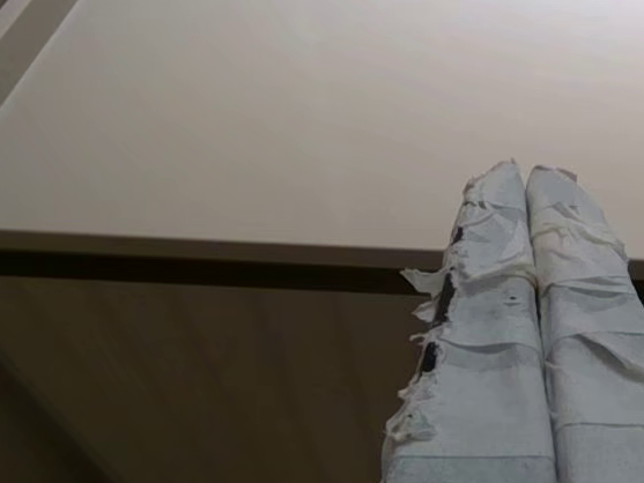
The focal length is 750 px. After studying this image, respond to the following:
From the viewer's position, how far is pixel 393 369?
422 mm

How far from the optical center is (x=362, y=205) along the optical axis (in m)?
0.368

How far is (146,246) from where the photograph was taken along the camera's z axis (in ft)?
1.237

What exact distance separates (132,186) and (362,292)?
0.128 metres

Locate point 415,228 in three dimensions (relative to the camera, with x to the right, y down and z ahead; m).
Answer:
(0.045, -0.007, 0.355)

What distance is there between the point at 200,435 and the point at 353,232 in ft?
0.785

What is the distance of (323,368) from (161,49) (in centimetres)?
21.6

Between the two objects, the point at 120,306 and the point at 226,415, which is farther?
the point at 226,415

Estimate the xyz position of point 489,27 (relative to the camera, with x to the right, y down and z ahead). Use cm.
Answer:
(10.4, -13.4, 45.2)

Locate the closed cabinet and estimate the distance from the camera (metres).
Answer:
[205,437], 0.532 metres

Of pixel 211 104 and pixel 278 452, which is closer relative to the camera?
pixel 211 104

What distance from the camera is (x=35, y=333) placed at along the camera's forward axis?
1.503 feet

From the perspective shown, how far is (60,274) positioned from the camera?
1.336ft

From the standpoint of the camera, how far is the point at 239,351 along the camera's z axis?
0.433 metres

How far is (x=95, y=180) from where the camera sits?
15.95 inches

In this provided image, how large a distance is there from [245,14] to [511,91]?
0.599 feet

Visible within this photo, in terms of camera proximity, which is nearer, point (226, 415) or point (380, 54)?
point (380, 54)

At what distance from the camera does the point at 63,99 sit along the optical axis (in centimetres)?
45.2
